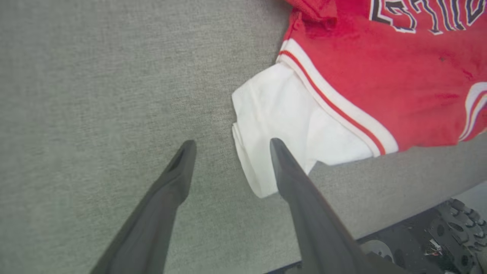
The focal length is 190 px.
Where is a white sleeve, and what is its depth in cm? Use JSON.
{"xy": [279, 111], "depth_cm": 13.0}
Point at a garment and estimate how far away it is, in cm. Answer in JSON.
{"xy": [384, 57], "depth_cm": 15.4}
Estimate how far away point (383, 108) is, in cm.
14.2
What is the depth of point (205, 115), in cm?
13.8
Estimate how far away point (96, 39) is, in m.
0.132
